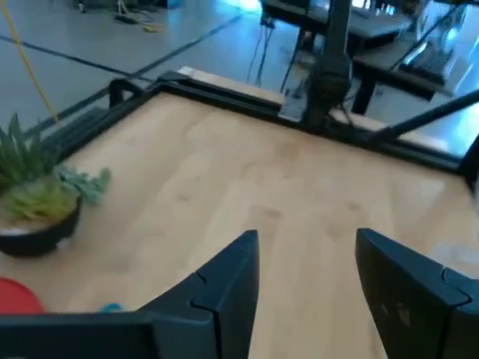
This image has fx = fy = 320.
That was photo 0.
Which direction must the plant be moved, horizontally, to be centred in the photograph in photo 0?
right
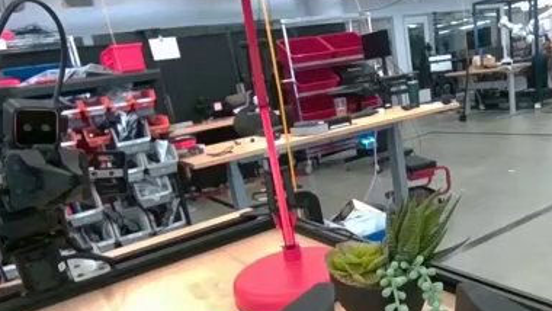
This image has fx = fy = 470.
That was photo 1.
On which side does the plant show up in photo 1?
right
